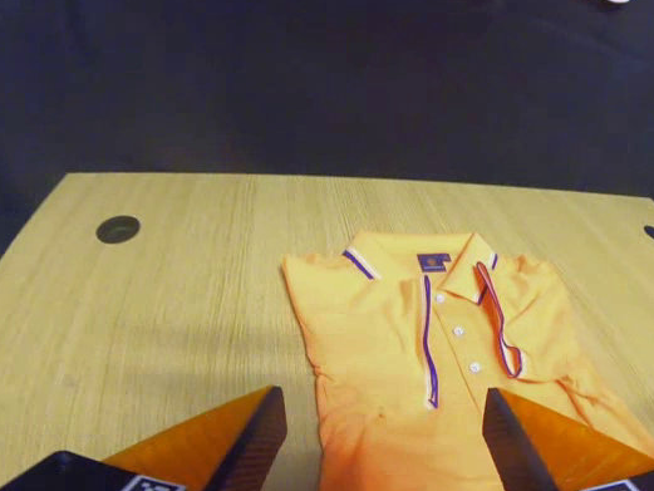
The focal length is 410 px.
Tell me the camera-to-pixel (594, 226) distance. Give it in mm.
about 532 mm
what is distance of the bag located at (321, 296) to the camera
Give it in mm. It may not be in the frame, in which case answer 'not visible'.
not visible
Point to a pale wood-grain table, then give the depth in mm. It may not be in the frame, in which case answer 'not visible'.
(136, 323), 330 mm
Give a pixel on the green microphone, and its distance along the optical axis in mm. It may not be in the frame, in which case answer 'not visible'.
not visible
